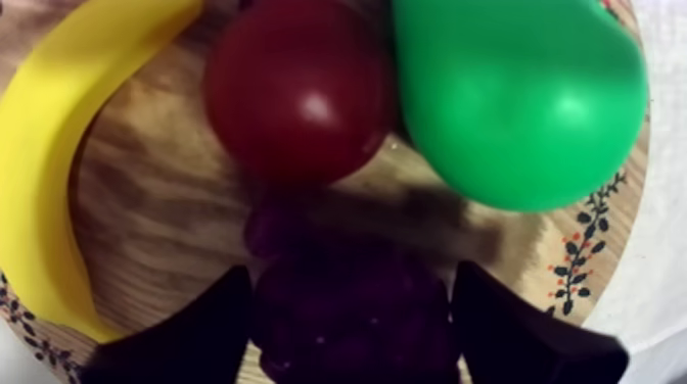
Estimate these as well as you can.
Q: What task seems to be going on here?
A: The gripper seems to be picking up or putting down a bunch of dark purple grapes.
Q: Which is the more distant of the board at (153, 204) and the pear at (510, 91)?
A: The board.
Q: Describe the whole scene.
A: Several smooth, shiny fruits that look like toys, including a yellow banana, a dark red round fruit, a green pear-like fruit and a bunch of dark purple grapes, are on a round wooden surface decorated with leaves and berries. The dark fingers of a gripper are on either side of the grapes at the bottom of the view. A white cloth-like surface is visible on the right.
Q: How much farther than the small red fruit at (295, 91) is point (519, 290) from the camera?
A: 7.6 cm.
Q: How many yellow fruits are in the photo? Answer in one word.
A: One
Q: Looking at this photo, would you say the banana at (52, 153) is nearer to the camera than point (598, 144)? Write 1 for yes and 0 for no.
A: 0
